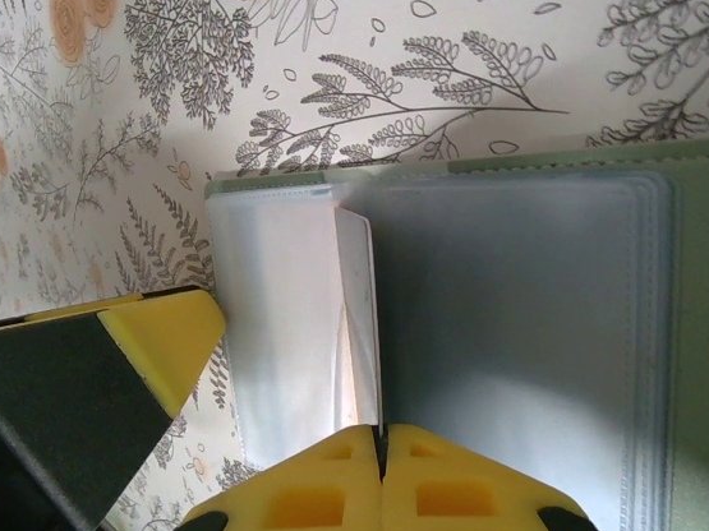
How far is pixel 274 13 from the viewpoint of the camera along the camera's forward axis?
0.144 m

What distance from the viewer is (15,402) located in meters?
0.125

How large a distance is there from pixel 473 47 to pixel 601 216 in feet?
0.149

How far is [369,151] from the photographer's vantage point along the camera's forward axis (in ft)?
0.427

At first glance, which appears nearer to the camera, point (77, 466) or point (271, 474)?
point (271, 474)

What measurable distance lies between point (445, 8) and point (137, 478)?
1.047 feet

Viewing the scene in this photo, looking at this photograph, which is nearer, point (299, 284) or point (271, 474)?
point (271, 474)

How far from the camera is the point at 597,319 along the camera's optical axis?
9.2cm

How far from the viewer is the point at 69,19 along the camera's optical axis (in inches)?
9.38

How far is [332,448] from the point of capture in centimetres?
8.1

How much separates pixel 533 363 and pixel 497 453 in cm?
2.6

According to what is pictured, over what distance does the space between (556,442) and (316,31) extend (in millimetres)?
118

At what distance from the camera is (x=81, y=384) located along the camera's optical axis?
0.432 ft

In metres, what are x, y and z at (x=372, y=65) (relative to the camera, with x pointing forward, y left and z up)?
(0.124, -0.005, 0.050)

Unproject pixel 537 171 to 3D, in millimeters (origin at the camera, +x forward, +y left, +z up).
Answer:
(99, -37, 19)

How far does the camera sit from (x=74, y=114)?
0.258 m

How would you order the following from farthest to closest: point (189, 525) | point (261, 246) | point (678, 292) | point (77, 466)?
point (261, 246), point (77, 466), point (678, 292), point (189, 525)

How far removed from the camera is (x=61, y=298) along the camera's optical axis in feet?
1.111

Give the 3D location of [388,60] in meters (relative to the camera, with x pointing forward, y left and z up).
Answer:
(0.120, -0.008, 0.050)

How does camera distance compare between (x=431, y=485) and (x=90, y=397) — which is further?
(x=90, y=397)

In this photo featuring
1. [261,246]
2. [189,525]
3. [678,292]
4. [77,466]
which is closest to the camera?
[189,525]

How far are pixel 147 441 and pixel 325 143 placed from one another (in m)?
0.095

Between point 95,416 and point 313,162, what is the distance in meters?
0.090
